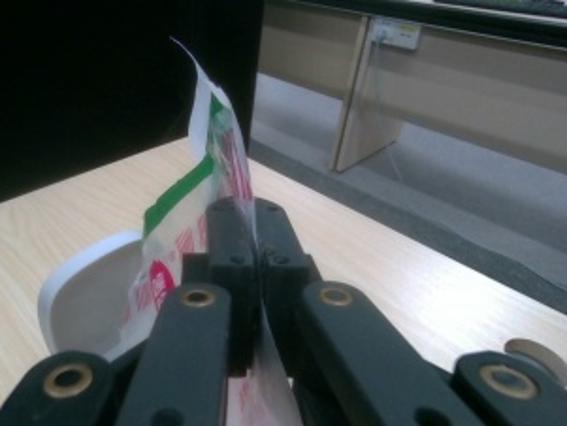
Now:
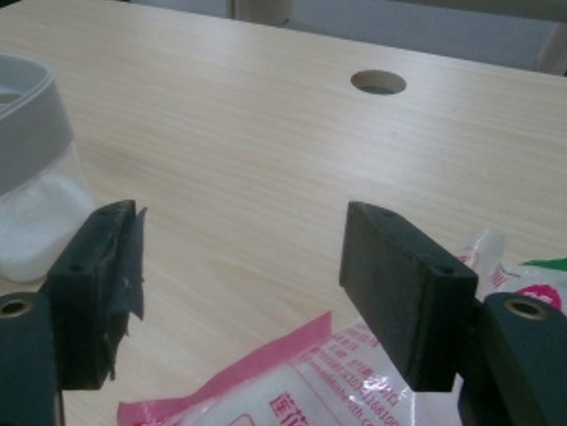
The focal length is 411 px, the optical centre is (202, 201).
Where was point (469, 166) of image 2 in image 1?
out of view
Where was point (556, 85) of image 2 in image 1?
out of view
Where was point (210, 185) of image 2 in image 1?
out of view
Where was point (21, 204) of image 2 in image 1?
out of view
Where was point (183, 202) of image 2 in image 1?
out of view
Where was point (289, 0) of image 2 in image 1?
[398, 126]
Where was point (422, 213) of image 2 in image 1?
out of view
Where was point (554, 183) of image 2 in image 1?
out of view
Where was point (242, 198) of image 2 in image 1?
out of view
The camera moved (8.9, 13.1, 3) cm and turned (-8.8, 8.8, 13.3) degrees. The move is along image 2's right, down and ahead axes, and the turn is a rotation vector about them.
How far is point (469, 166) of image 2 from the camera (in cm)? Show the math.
Same point in image 1: out of view, so can't triangulate
Estimated depth: about 29.0 cm
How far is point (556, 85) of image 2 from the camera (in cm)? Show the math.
Same point in image 1: out of view, so can't triangulate
Estimated depth: about 36.5 cm
